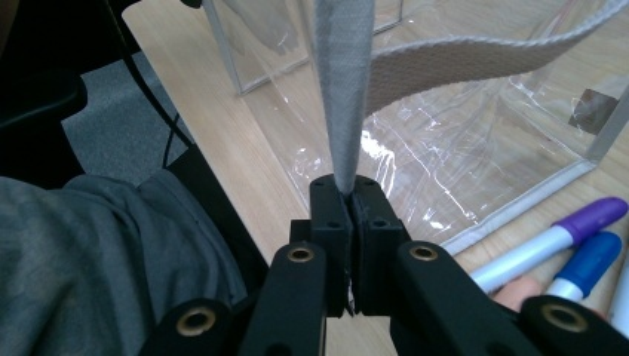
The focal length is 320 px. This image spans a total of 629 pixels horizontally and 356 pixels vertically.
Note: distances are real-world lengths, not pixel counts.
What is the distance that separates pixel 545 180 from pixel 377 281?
0.218m

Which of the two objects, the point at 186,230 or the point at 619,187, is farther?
the point at 186,230

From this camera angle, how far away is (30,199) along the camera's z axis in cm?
23.2

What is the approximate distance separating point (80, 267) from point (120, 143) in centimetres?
125.3

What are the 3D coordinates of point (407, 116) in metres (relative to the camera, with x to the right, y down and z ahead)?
(0.083, -0.054, 0.285)

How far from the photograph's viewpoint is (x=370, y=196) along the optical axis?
3.71 inches

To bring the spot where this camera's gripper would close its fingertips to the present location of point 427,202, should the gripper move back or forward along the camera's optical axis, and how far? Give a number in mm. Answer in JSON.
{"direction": "forward", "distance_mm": 123}

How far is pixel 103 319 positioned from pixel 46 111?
29.8 centimetres

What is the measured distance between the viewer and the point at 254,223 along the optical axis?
0.804 feet

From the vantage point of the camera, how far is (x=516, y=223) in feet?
0.715

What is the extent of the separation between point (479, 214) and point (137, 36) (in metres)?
0.464

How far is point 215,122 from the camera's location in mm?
314

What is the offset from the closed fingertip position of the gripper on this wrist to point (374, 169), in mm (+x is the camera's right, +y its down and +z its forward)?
(40, -13, 146)

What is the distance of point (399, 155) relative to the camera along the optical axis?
0.862 feet

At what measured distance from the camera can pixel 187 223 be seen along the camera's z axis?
0.298 m

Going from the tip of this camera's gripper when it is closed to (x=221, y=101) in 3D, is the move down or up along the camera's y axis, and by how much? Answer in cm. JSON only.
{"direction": "up", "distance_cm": 8.5}

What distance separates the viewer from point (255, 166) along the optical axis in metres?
0.276

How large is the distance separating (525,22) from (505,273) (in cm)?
28.4

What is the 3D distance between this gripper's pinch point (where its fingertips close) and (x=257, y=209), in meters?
0.150

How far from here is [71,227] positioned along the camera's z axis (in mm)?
229

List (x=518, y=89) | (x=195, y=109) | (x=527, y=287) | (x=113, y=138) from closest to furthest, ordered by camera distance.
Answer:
1. (x=527, y=287)
2. (x=518, y=89)
3. (x=195, y=109)
4. (x=113, y=138)

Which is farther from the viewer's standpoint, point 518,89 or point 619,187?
point 518,89

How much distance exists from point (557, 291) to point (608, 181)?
103 millimetres

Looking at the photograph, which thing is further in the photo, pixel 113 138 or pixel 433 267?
pixel 113 138

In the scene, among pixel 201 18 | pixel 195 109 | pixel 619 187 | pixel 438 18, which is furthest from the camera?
pixel 201 18

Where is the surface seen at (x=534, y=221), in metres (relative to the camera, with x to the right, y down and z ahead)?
(0.149, 0.030, 0.216)

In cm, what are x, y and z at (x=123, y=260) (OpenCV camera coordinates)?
(-13.1, 5.7, 22.1)
